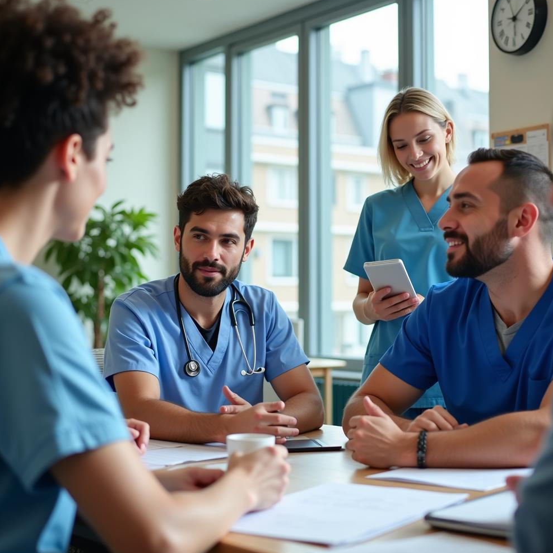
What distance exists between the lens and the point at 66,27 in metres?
0.93

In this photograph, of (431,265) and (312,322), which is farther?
(312,322)

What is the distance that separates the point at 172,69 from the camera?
5613 mm

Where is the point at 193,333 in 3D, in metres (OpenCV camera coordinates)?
(-0.22, 0.15, 2.05)

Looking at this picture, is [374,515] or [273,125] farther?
[273,125]

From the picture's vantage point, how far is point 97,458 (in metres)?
0.83

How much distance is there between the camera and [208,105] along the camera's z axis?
5585 mm

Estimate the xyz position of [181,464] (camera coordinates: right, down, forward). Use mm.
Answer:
(-177, 350, 1444)

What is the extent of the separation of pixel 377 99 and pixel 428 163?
2.06 m

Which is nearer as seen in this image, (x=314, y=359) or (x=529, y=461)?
(x=529, y=461)

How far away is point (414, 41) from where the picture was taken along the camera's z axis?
400cm

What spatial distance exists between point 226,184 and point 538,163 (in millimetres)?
852

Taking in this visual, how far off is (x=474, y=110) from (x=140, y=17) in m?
2.25

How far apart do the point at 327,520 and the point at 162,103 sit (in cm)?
489

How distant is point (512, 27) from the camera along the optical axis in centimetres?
324

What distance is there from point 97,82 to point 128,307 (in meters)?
1.16

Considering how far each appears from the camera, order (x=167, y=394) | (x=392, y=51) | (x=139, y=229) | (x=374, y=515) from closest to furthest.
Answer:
(x=374, y=515)
(x=167, y=394)
(x=392, y=51)
(x=139, y=229)

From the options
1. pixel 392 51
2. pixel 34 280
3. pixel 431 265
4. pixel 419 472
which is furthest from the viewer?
pixel 392 51

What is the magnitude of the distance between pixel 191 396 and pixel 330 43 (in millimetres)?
3176

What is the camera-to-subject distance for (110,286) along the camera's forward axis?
5106mm

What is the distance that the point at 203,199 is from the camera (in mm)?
2151

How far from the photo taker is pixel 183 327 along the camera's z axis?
6.69 feet

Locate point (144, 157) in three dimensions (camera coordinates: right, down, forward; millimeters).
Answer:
(-933, -842, 5510)
